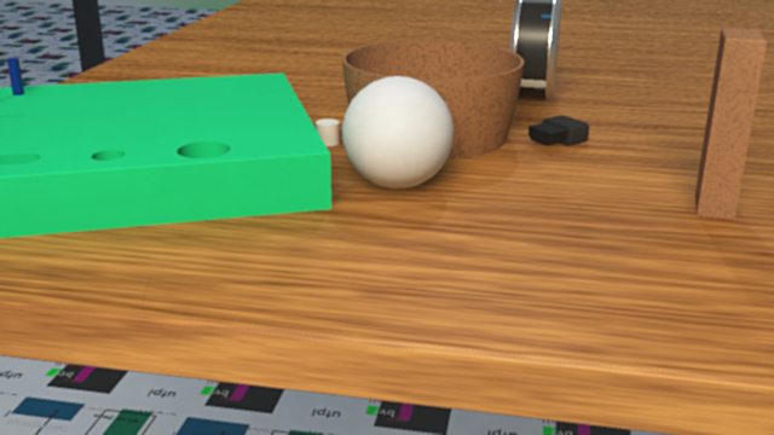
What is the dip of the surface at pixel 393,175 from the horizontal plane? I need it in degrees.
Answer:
57 deg
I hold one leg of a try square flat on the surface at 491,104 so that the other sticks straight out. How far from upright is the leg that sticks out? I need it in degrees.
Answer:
82 deg
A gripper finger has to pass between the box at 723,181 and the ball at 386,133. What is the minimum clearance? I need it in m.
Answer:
0.14 m
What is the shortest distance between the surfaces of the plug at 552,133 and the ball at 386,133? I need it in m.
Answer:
0.09 m
